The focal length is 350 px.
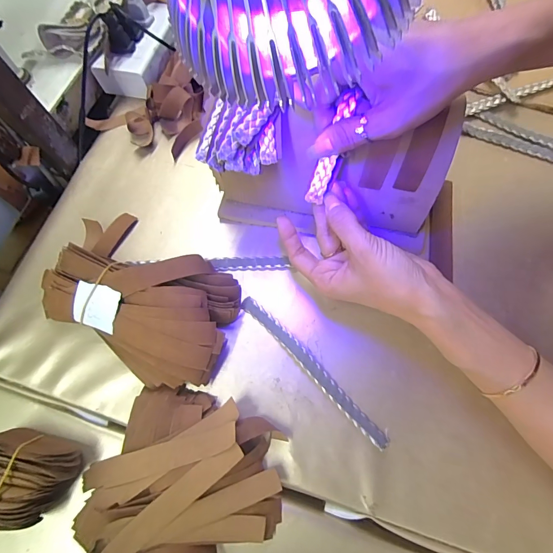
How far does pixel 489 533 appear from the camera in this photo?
27.1 cm

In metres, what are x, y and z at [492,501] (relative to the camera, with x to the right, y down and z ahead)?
(0.174, 0.181, 0.280)

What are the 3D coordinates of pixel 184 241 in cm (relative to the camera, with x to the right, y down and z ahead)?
(-9.5, -3.6, 35.9)

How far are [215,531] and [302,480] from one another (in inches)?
2.98

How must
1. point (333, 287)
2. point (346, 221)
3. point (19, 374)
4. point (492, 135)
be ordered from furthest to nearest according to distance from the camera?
point (492, 135) → point (19, 374) → point (333, 287) → point (346, 221)

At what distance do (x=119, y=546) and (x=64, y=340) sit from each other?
0.180 metres

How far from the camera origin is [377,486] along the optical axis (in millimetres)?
283

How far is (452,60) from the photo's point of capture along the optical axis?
0.662 feet

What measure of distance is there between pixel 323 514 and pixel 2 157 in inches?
17.59

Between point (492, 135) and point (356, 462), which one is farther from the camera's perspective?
point (492, 135)

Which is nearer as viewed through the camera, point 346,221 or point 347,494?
point 346,221

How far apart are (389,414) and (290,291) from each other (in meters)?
0.140

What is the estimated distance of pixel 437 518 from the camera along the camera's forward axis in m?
0.275

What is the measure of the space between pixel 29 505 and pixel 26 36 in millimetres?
520

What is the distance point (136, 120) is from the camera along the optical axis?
404 mm

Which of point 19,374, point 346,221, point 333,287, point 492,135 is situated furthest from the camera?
point 492,135

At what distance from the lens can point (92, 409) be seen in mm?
310

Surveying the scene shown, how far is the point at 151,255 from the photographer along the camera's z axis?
1.156 feet

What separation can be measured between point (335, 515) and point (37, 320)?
1.056 feet

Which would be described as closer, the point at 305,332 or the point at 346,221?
the point at 346,221

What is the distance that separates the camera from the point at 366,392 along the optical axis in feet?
1.004

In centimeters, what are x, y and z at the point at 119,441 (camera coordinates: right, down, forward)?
(-13.8, 14.5, 30.6)

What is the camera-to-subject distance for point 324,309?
33.1 centimetres
